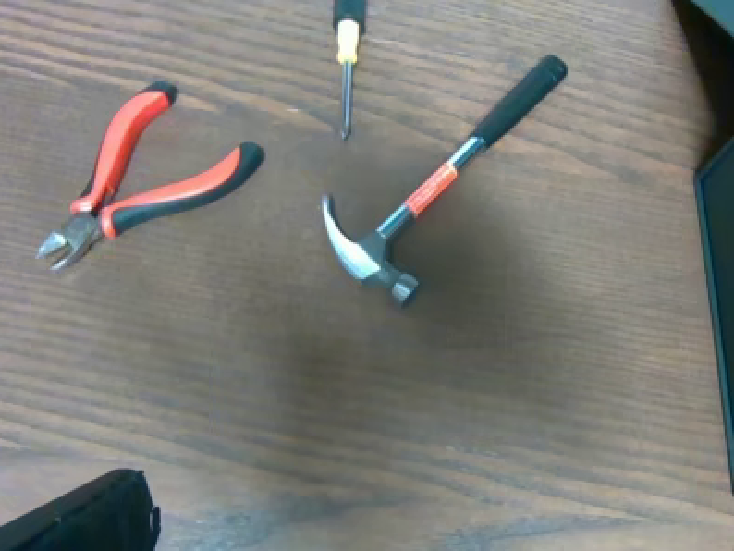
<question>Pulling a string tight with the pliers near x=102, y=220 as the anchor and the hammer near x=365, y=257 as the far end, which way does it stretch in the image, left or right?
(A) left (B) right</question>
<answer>B</answer>
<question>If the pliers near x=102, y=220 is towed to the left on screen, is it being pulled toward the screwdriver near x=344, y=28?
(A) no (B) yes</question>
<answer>A</answer>
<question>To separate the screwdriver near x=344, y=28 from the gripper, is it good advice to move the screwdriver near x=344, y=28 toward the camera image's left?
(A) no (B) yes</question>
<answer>B</answer>
